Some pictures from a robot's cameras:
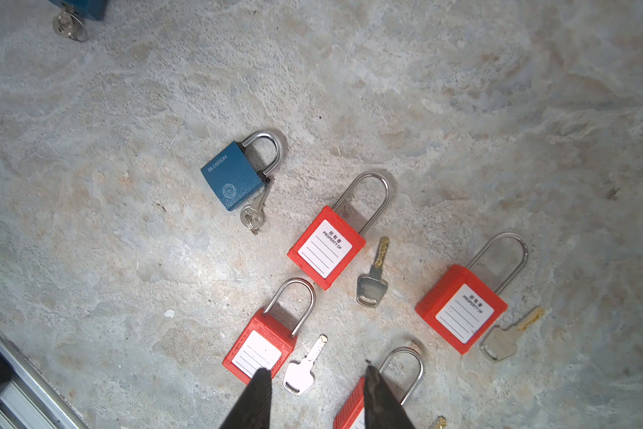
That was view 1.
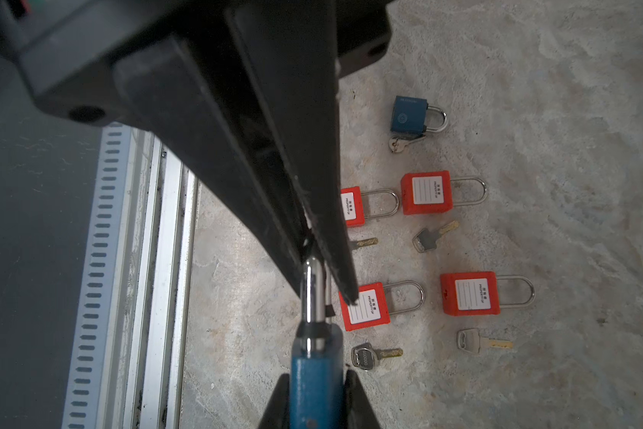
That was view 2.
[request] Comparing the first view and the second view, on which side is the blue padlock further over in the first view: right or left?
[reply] left
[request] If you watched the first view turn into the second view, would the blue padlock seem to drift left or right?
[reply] right
